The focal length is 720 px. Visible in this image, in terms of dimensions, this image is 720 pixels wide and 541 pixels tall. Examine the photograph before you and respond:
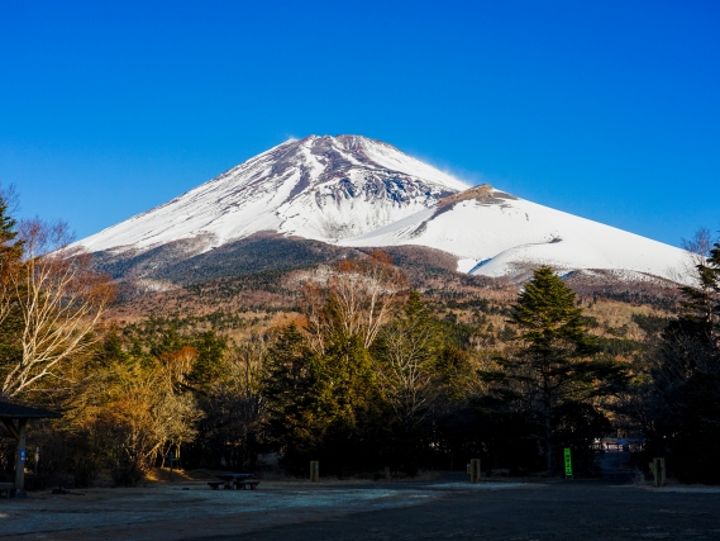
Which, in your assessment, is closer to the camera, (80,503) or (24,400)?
(80,503)

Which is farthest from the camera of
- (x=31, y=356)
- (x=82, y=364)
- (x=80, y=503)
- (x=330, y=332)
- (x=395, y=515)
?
(x=330, y=332)

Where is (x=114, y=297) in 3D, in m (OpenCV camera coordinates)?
(-8.91, 0.97, 26.32)

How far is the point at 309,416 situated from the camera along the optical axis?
3056 cm

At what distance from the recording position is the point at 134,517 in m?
13.4

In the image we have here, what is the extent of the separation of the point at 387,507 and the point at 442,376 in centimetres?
2563

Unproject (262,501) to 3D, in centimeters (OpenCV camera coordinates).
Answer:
(-237, 560, 1761)

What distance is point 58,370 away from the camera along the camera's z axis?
2730cm

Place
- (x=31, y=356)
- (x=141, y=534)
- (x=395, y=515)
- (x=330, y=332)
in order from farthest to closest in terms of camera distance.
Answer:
(x=330, y=332)
(x=31, y=356)
(x=395, y=515)
(x=141, y=534)

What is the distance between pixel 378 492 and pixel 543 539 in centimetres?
1194

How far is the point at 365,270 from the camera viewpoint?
3925cm

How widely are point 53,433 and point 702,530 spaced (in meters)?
24.7

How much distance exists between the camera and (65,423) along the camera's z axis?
2821 centimetres

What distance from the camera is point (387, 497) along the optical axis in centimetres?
1864

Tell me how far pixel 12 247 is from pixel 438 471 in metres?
22.7

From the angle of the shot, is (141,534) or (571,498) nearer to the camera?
(141,534)

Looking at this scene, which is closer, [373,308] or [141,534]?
[141,534]

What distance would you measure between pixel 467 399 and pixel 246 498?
72.1ft

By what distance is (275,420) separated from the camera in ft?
109

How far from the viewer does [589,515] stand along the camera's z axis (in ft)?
41.7

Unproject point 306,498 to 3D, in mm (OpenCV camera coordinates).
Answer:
(-1340, 5753, 18274)

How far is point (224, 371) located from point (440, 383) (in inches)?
588

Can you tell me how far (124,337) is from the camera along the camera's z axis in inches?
2872
